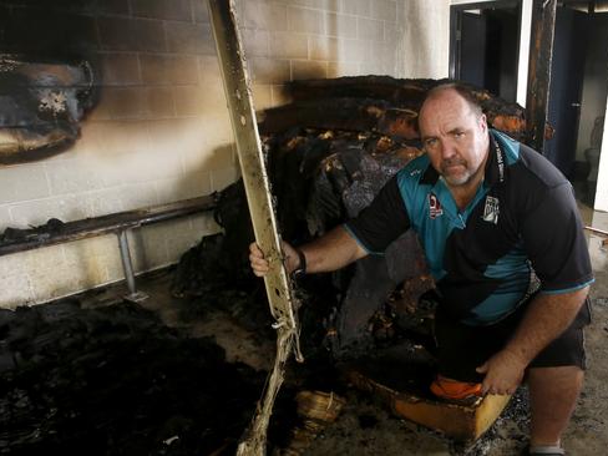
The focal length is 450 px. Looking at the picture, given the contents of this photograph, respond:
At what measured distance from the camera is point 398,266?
248 centimetres

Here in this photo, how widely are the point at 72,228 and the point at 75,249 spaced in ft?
1.11

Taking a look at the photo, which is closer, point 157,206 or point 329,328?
point 329,328

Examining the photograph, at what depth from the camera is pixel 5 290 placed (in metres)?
3.16

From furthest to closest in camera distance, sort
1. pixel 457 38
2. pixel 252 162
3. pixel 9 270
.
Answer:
pixel 457 38 → pixel 9 270 → pixel 252 162

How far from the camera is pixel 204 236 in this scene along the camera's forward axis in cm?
395

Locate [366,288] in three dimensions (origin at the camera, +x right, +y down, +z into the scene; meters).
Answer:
(0.35, 0.33, 2.43)

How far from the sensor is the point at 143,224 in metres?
3.48

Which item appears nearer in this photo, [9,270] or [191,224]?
[9,270]

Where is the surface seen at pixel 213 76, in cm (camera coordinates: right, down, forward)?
(-74, -126, 379)

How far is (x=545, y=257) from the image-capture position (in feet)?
4.71

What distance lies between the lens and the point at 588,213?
15.6 feet

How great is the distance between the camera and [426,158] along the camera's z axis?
183 centimetres

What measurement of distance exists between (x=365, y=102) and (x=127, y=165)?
6.02ft

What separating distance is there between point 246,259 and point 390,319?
1.15 metres

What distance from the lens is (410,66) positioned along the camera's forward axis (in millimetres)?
5558

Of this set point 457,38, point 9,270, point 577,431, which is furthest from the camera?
point 457,38

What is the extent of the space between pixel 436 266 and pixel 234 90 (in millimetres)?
1066

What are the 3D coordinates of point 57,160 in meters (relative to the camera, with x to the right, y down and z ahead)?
(-1.66, -0.46, 3.17)

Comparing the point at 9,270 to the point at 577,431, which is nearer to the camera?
the point at 577,431

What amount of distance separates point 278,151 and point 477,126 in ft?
6.14

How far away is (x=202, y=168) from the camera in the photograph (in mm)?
3873

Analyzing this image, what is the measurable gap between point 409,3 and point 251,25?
8.15 ft
